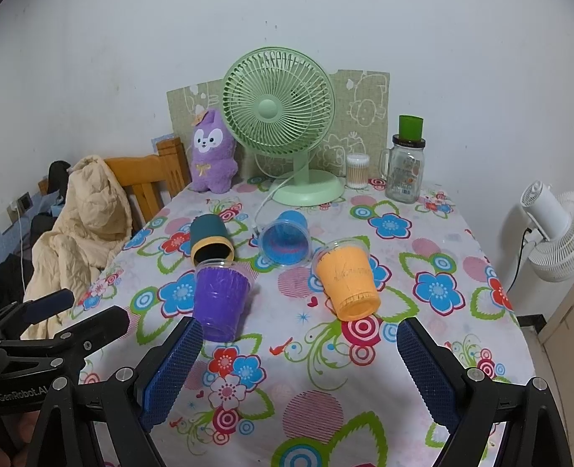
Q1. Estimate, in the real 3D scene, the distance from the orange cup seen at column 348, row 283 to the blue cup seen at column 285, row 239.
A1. ~14.8 cm

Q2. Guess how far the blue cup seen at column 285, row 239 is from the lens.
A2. ~39.6 cm

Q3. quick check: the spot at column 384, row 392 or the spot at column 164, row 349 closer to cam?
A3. the spot at column 164, row 349

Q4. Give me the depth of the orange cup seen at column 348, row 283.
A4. ~27.4 cm

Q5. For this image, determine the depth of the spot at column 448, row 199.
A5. ~53.3 cm

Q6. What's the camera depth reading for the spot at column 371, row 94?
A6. ~53.6 cm

